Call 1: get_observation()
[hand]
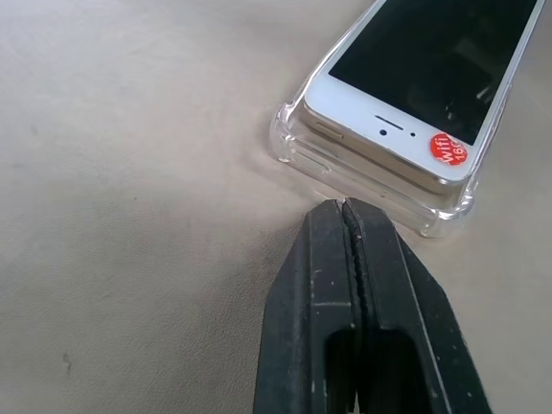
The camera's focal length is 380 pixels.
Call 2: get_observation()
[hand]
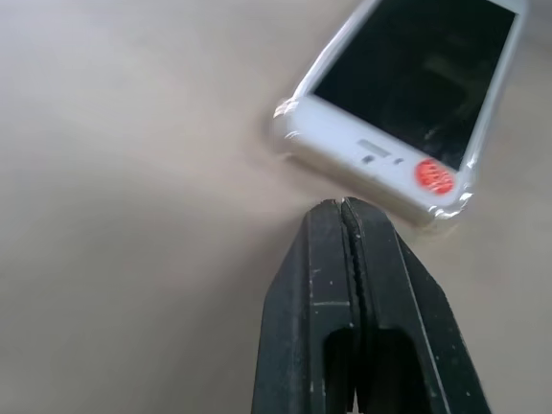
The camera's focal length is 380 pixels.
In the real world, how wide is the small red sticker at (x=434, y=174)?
0.012 m
